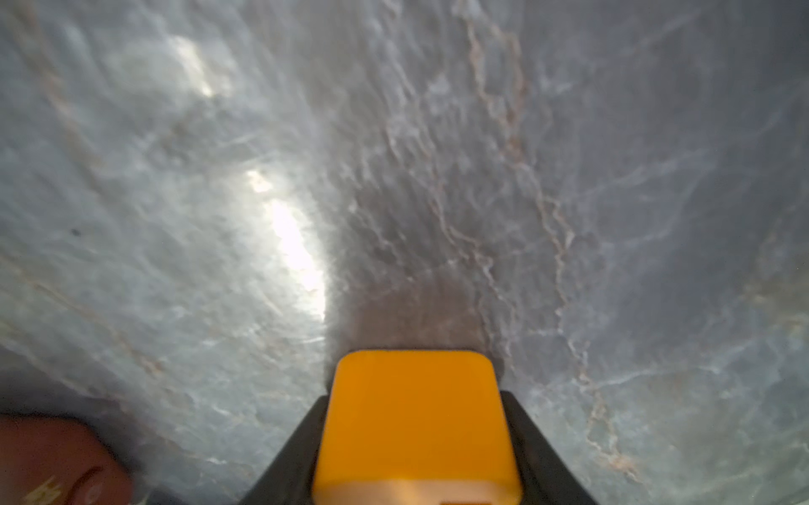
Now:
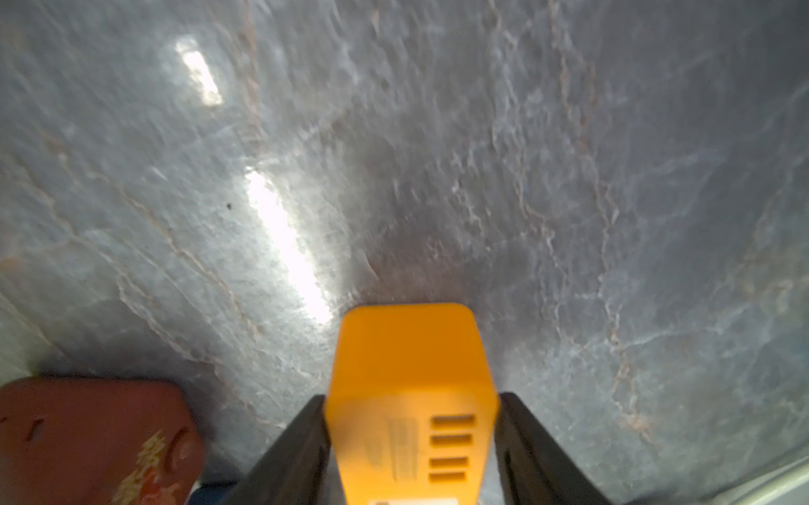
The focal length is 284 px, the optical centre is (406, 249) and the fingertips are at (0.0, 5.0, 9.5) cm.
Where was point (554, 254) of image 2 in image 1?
[495, 284]
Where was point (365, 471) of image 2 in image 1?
out of view
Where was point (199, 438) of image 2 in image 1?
[123, 473]
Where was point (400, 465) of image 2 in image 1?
out of view
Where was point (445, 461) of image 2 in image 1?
out of view
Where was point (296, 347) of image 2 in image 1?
[205, 385]
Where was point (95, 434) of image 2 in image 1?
out of view
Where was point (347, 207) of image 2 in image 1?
[221, 231]
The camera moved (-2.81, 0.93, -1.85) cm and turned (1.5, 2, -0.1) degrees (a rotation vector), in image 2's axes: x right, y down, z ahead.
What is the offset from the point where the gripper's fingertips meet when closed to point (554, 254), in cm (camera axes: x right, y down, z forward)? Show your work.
Match in image 1: (495, 284)
Lens distortion: small
Without the rotation = (495, 284) rotated by (-1.5, -2, 0.1) degrees = (484, 291)
Disparity in x = 484 − 554 = -70 px
Pixels from centre = 484 − 406 = 78 px
Depth = (focal length × move right − pixels from centre × move ahead) / disparity = (284 × (-2.81) − 78 × (-1.85)) / (-70) = (-798.04 − (-144.3)) / (-70) = -653.74 / (-70) = 9.3 cm
Right of the camera = (x − centre x) × depth / focal length = (554 − 406) × 9.3 / 284 = 4.8 cm
Down from the camera = (y − centre y) × depth / focal length = (254 − 249) × 9.3 / 284 = 0.2 cm
Offset = (right, down, depth) − fingertips = (4.8, 0.2, 9.3) − (0.0, 5.0, 9.5) = (4.8, -4.8, -0.2) cm
Between the fingers? no
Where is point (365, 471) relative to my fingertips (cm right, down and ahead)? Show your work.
Match in image 1: out of view, so can't triangulate
Depth ≈ 9.1 cm
Right of the camera ≈ -1.3 cm
Down from the camera ≈ 6.7 cm
Offset = (right, down, depth) − fingertips = (-1.3, 6.7, 9.1) − (0.0, 5.0, 9.5) = (-1.3, 1.7, -0.4) cm
Between the fingers? maybe
